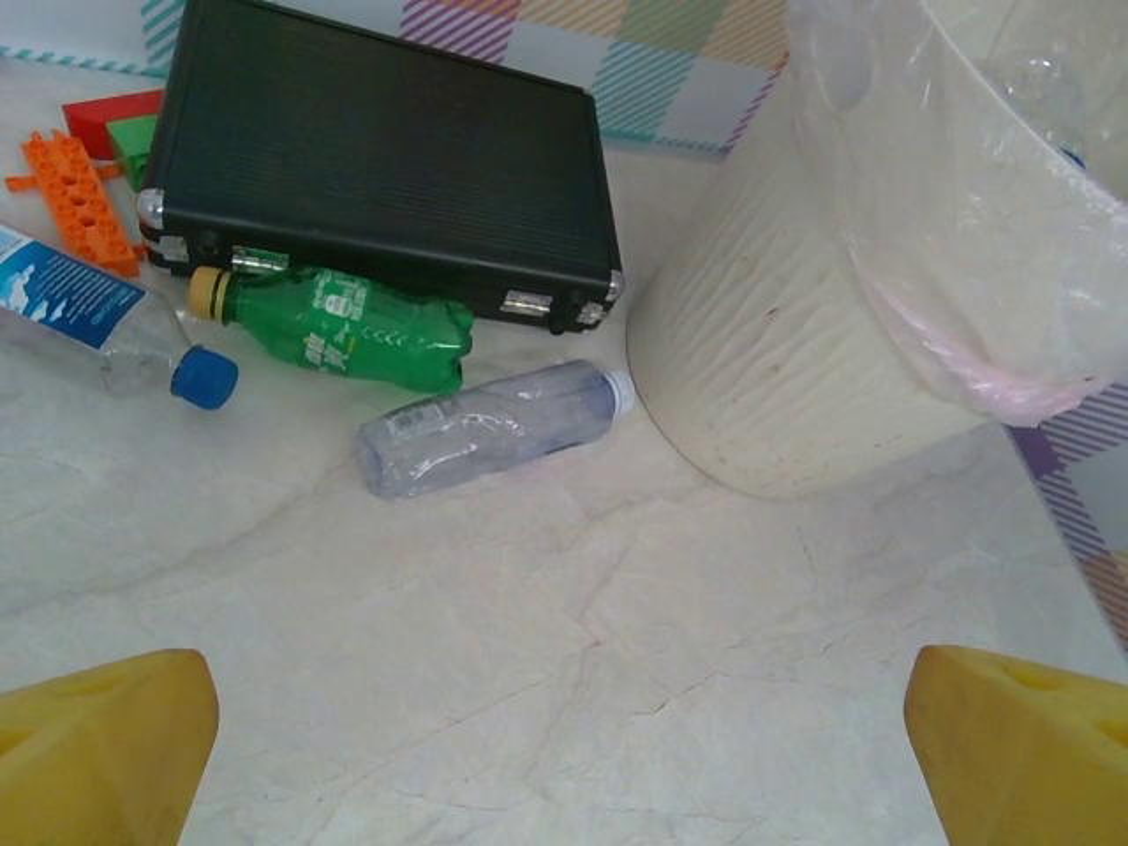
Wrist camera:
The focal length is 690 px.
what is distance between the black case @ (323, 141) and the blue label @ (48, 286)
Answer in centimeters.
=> I'd say 17.9 cm.
